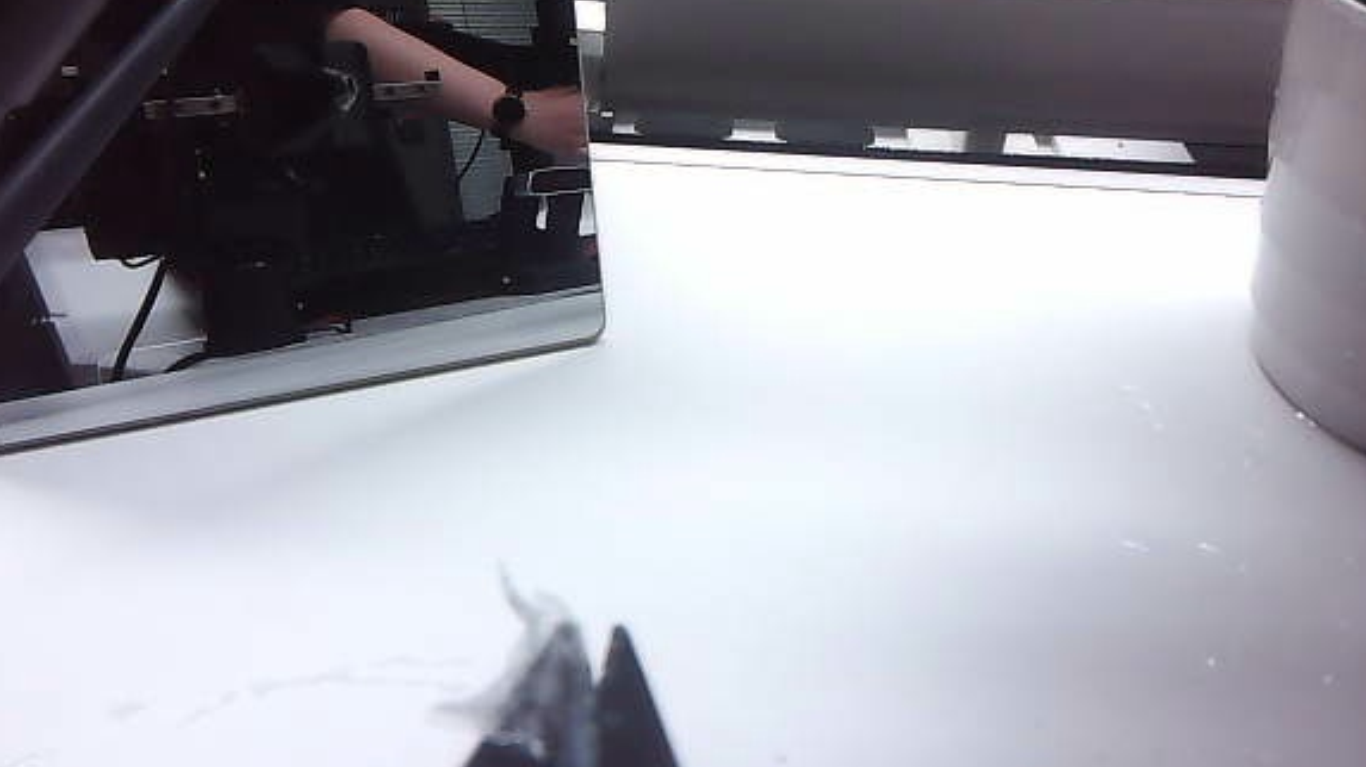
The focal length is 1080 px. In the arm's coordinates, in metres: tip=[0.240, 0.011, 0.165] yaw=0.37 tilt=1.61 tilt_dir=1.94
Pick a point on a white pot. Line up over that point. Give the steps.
White pot: at (1352, 210)
Spot straight below the gripper: below the picture
Gap right in the picture ≈ 0.193 m
Gap up in the picture ≈ 0.210 m
Picture right, in the arm's axes = (cos(yaw), sin(yaw)) = (cos(0.37), sin(0.37)) = (0.932, 0.362)
Picture up, in the arm's axes = (-sin(yaw), cos(yaw)) = (-0.362, 0.932)
Move = gap right · picture right + gap up · picture up = 0.193 · (0.932, 0.362) + 0.210 · (-0.362, 0.932) = (0.104, 0.266) m
Goal = tip + move = (0.240, 0.011) + (0.104, 0.266) = (0.344, 0.277) m
Distance to move = √(0.104² + 0.266²) = 0.286 m
Lined up before the move (within 0.02 m)? 0.286 ≥ 0.02, so no
